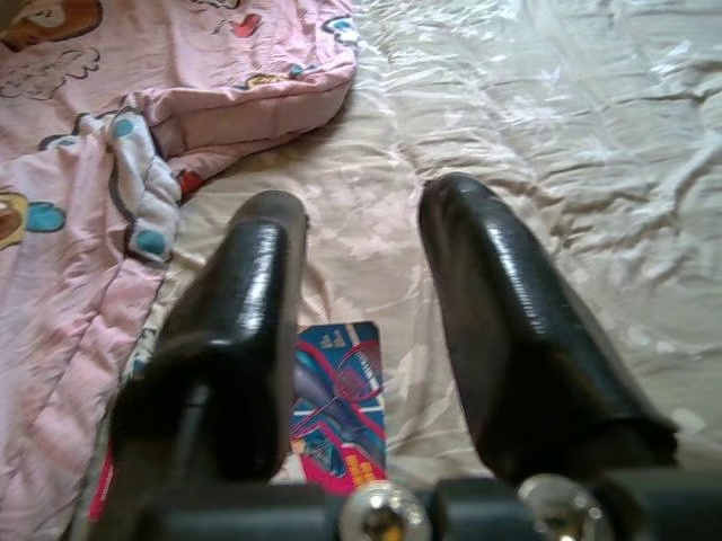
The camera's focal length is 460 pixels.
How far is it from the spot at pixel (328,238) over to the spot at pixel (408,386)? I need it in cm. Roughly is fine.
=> 19 cm
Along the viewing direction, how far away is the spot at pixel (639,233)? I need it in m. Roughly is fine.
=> 0.48 m
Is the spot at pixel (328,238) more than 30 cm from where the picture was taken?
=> yes
